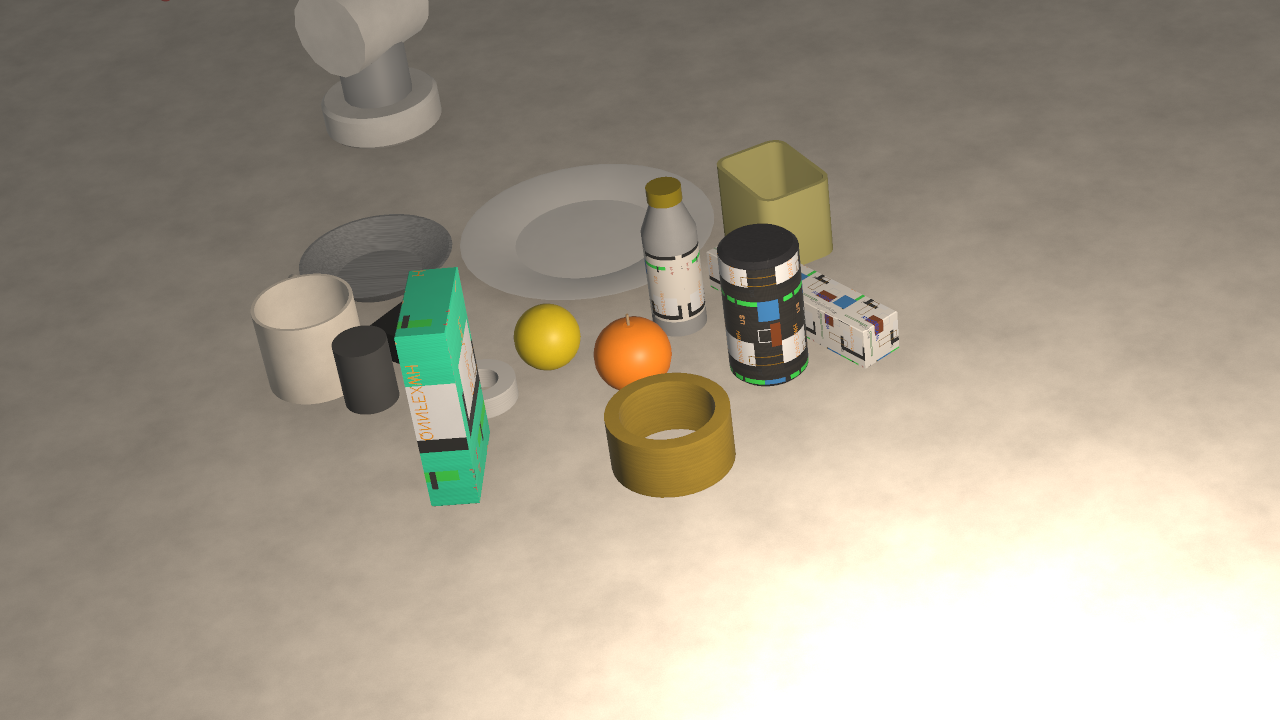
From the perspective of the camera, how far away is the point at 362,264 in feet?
6.458

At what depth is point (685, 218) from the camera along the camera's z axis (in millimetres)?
1767

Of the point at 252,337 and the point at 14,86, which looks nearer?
the point at 252,337

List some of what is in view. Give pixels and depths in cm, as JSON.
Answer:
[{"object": "mug", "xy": [306, 349], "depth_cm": 176.7}]

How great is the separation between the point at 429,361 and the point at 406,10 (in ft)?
2.119

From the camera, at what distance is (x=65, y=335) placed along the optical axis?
1935mm

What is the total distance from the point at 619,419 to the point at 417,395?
161 mm

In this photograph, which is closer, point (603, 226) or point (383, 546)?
point (383, 546)

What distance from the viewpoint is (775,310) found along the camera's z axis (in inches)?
66.81

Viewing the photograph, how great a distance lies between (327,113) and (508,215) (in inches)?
11.09

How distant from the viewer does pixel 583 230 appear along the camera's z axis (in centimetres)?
197.2

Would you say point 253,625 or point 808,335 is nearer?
point 253,625

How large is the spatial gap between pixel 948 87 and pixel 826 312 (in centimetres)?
46.4

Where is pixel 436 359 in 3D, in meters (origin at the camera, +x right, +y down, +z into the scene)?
(-0.152, 0.000, 1.582)

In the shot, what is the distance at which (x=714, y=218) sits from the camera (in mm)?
1970

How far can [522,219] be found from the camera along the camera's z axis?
6.551 ft

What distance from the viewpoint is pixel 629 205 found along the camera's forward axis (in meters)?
2.000

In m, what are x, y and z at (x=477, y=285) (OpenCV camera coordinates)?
(-0.148, -0.068, 1.923)
